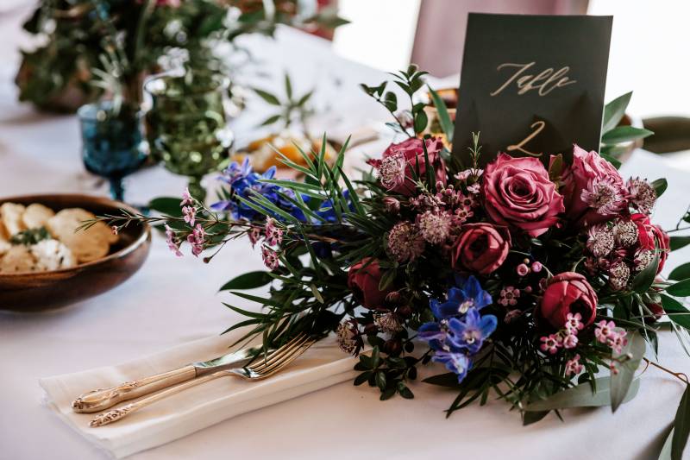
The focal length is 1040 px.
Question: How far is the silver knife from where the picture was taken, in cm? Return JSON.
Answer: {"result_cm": 73.9}

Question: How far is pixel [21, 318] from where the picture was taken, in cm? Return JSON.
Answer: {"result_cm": 85.6}

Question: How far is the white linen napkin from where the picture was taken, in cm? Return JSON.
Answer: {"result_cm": 73.3}

